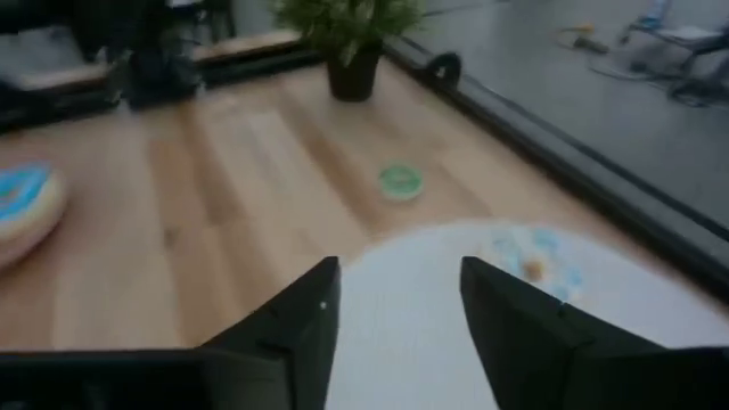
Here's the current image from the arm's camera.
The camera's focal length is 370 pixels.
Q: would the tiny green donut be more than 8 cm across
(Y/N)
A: N.
